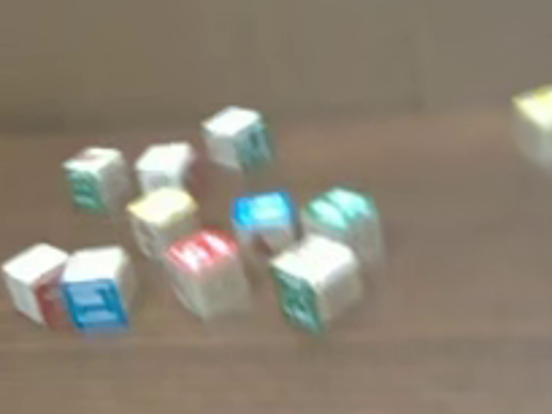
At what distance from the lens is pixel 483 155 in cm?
54.9

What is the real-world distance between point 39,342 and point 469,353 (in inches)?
8.72

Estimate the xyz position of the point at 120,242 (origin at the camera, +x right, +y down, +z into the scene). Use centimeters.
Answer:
(-9.8, 2.2, 54.3)

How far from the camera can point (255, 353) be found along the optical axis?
0.412 metres

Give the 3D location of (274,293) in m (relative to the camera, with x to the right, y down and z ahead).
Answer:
(-0.001, 0.045, 0.455)

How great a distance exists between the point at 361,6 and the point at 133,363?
315 millimetres

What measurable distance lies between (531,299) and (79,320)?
0.750 ft

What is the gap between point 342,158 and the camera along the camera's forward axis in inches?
23.06

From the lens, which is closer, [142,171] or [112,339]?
[112,339]

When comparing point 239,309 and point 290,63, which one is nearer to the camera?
point 239,309

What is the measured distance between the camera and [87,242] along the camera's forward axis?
0.552m

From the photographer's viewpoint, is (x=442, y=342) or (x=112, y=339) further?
(x=112, y=339)

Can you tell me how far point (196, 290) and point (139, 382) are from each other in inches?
2.35

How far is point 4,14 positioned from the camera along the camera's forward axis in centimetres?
73.3

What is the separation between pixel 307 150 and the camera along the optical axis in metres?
0.610

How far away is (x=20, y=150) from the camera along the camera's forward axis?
731mm

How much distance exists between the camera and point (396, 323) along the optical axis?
1.358ft

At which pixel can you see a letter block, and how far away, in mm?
(188, 253), 450 mm
